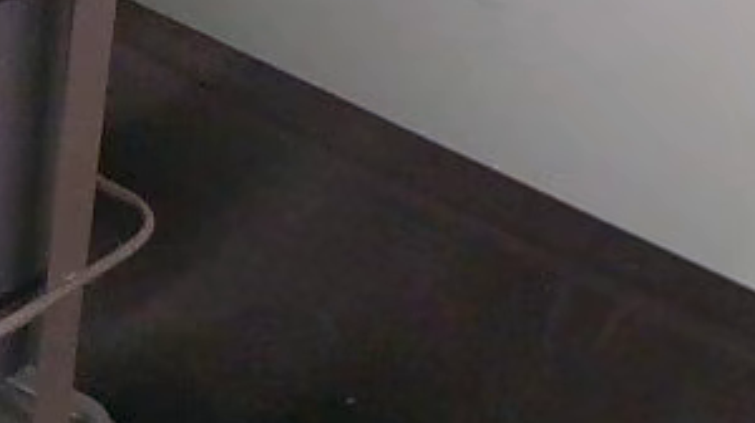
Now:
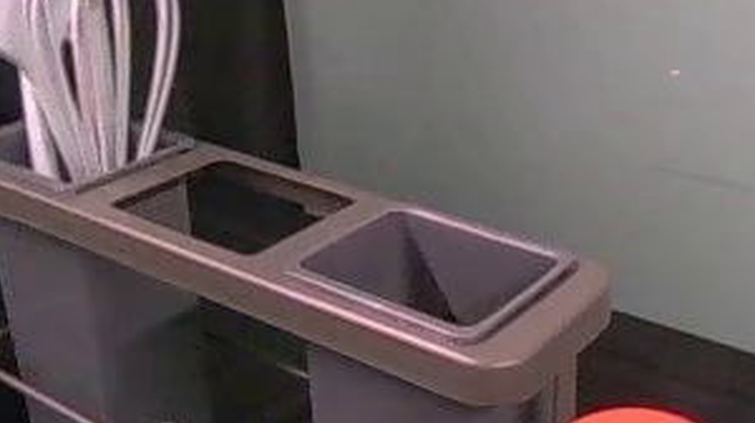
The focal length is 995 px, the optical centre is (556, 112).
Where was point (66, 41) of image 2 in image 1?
out of view
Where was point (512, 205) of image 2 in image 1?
out of view
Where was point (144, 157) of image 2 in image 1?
out of view
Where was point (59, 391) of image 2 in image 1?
out of view
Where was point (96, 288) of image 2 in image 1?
out of view
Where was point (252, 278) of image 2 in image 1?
out of view
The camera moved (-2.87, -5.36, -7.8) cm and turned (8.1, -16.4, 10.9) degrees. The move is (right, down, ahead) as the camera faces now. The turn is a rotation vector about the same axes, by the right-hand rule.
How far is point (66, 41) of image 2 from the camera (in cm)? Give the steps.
Same point in image 1: out of view, so can't triangulate
Estimated depth ≈ 33.4 cm
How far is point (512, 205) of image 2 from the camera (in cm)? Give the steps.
Same point in image 1: out of view, so can't triangulate
Estimated depth ≈ 95.3 cm
